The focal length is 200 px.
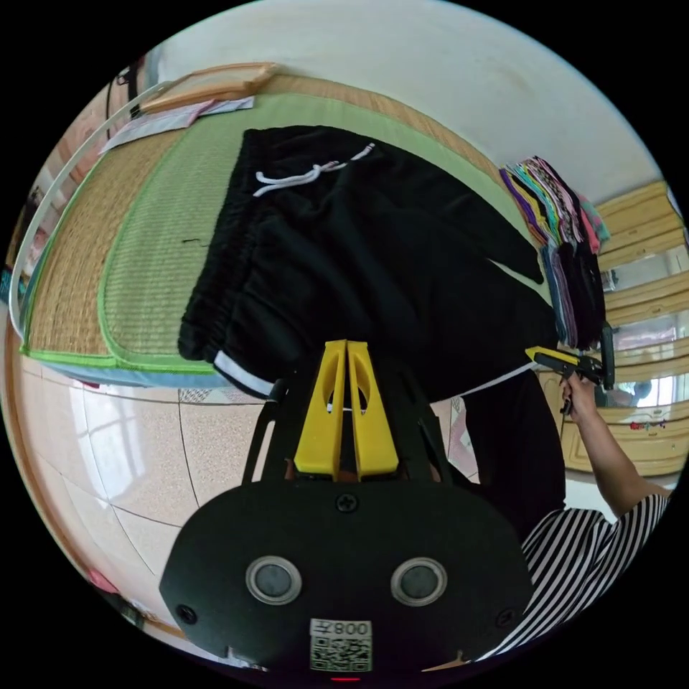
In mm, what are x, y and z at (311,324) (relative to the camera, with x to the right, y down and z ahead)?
(-40, -30, 227)

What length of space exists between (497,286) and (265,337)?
50.3 cm

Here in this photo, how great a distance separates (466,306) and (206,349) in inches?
16.56

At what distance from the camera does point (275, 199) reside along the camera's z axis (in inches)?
8.56

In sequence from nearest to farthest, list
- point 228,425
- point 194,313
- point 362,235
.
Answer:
point 194,313, point 362,235, point 228,425

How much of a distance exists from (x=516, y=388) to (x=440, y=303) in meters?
0.300

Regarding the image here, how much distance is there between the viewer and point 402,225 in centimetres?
30.6

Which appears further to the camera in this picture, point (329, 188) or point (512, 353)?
point (512, 353)

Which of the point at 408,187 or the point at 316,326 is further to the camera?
the point at 408,187

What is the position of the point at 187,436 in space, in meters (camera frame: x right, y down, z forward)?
(-0.656, 0.354, 0.634)

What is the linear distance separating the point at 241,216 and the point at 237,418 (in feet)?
2.435

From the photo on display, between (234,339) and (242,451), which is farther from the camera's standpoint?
(242,451)

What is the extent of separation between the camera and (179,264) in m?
0.187

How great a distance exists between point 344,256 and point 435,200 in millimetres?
324

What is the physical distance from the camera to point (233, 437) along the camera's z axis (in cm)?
70.1

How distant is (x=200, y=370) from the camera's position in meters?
0.187

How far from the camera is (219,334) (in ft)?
0.608

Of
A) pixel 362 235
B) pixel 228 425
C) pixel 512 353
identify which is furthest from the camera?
pixel 228 425

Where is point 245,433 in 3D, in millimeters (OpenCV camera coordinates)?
(-410, 335, 718)

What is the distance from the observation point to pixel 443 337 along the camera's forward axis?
0.318m

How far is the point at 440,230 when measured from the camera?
1.138ft

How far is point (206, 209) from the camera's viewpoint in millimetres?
203

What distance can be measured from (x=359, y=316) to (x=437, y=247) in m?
0.237
